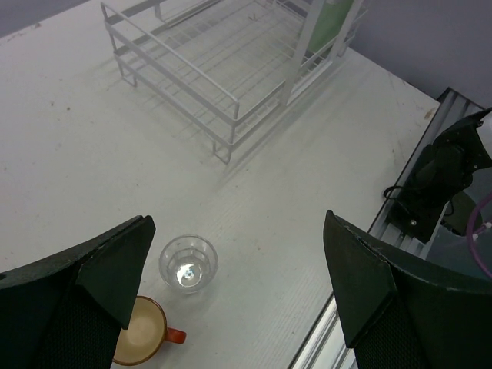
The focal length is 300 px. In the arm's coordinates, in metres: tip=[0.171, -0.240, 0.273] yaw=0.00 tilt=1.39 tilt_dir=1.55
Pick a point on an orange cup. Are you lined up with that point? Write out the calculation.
Orange cup: pixel (139, 341)
Going straight down, the gripper lands at: (211, 316)
Error right in the image ~ -0.072 m
Error up in the image ~ -0.033 m
Image right, in the arm's axes = (cos(yaw), sin(yaw)) = (cos(0.00), sin(0.00)) = (1.000, 0.000)
Image up, in the arm's axes = (-sin(yaw), cos(yaw)) = (0.000, 1.000)
Move = error right * image right + error up * image up = -0.072 * (1.000, 0.000) + (-0.033) * (0.000, 1.000) = (-0.072, -0.033) m
Goal = tip + move = (0.171, -0.240) + (-0.072, -0.033) = (0.099, -0.273) m
Distance to move = sqrt((-0.072)**2 + (-0.033)**2) = 0.079 m
Lined up (within 0.02 m)? 0.079 >= 0.02, so no
